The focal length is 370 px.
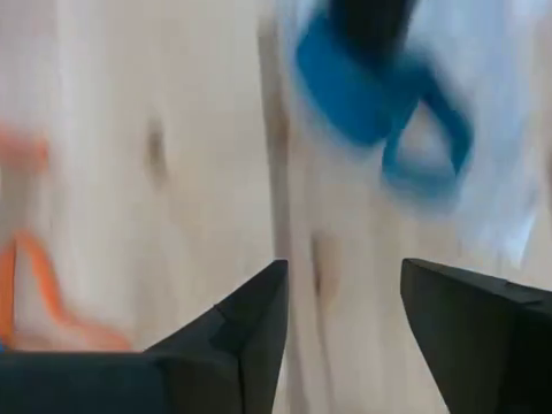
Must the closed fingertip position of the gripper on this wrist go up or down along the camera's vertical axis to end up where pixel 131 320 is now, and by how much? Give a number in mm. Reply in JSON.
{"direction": "down", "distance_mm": 32}

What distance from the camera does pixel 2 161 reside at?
177 millimetres

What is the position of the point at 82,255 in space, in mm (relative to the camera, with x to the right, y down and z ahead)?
(-86, 22, 174)

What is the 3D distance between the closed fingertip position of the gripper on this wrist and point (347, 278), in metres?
0.062

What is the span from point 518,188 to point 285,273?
0.134 meters

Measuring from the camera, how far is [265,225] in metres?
0.170

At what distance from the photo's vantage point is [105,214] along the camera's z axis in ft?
0.572

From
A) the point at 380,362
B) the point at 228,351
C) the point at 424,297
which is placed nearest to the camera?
the point at 228,351

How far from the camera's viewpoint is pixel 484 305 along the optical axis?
0.225 feet

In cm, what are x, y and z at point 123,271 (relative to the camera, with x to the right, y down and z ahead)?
(-6.8, 2.9, 17.3)

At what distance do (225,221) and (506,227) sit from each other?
13.0cm

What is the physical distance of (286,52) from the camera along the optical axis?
0.172 m

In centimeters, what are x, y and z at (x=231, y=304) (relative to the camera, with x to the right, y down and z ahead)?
(-0.9, 1.9, 7.5)

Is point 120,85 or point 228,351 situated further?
point 120,85

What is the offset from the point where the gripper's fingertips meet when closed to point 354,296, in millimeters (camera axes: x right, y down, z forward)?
(15, 22, 59)

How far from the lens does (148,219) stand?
0.569 feet

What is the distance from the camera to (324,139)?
0.558 ft

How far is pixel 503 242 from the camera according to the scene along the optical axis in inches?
6.44

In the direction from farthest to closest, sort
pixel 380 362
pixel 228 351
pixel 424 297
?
pixel 380 362 > pixel 424 297 > pixel 228 351

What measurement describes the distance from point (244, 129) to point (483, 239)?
0.122m

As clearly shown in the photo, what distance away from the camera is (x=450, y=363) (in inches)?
2.97

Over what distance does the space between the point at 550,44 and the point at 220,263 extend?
0.615ft

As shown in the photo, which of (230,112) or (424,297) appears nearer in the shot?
(424,297)

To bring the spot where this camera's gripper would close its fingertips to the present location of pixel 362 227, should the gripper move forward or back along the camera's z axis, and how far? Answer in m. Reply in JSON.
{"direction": "forward", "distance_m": 0.060}

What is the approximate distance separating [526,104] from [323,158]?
100 millimetres

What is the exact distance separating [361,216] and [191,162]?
81mm

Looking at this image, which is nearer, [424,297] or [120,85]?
[424,297]
